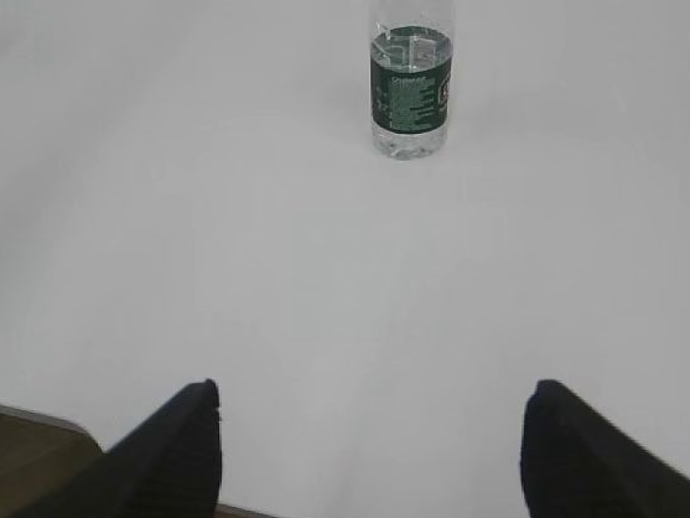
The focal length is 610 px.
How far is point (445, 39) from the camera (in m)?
0.419
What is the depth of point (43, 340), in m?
0.393
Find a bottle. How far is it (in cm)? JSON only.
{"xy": [410, 86], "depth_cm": 43.2}
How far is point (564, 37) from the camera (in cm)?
58.4
